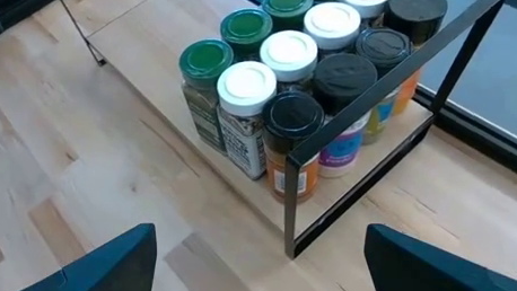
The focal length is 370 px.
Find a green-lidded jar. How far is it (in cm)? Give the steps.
Position in the image: (287, 1)
Endpoints: (263, 8), (311, 6)
Size in the image = √((311 − 263)² + (8 − 6)²) = 48 px
Physical size ≈ 4.0 cm
Depth = focal length × physical size ÷ size in the image = 370 × 4.0 ÷ 48 = 30.8 cm
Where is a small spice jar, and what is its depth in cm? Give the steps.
Position in the image: (287, 54)
Endpoints: (262, 61), (316, 61)
Size in the image = 316 − 262 = 54 px
Physical size ≈ 4.1 cm
Depth = focal length × physical size ÷ size in the image = 370 × 4.1 ÷ 54 = 28.1 cm
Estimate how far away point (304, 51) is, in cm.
28.2
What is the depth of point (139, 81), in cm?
45.1
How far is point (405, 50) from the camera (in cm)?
27.2
